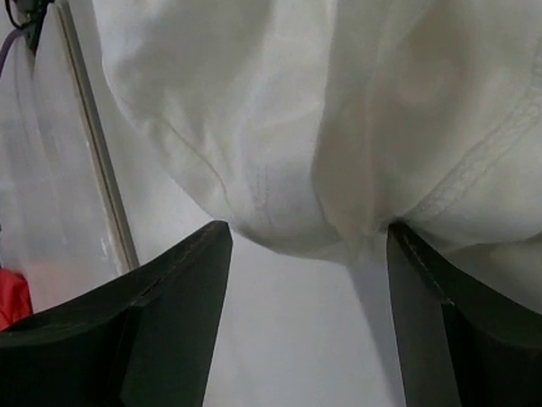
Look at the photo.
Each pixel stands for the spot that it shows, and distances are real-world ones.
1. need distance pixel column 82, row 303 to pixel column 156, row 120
0.079 metres or so.
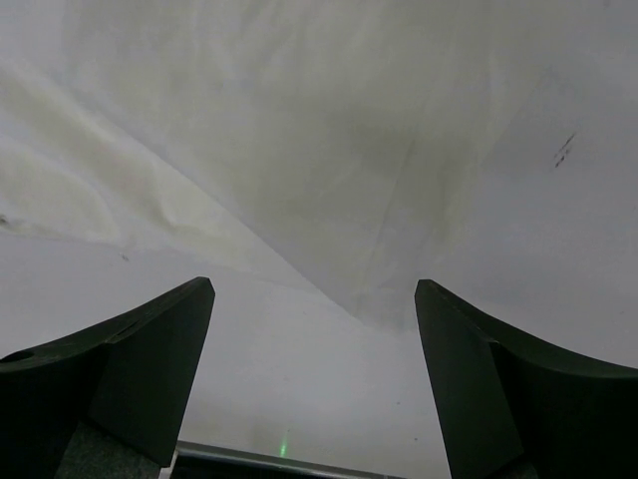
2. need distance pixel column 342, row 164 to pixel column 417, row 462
0.317 metres or so.
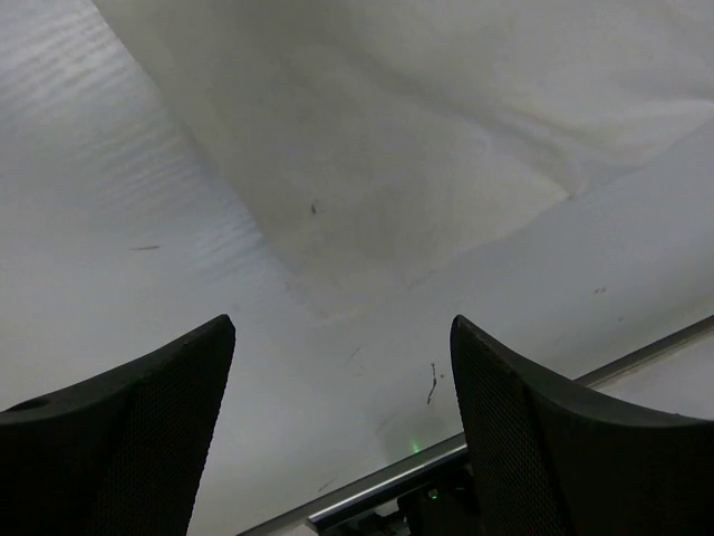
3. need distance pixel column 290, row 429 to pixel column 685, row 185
0.280 metres or so.
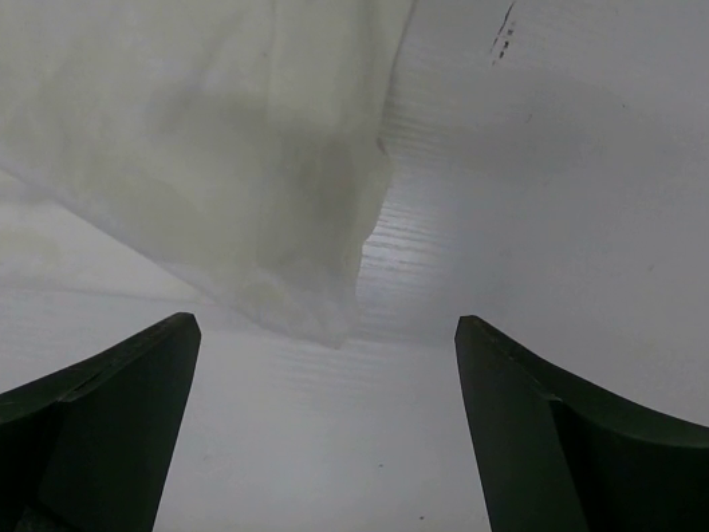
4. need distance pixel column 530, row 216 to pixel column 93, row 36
0.169 metres or so.
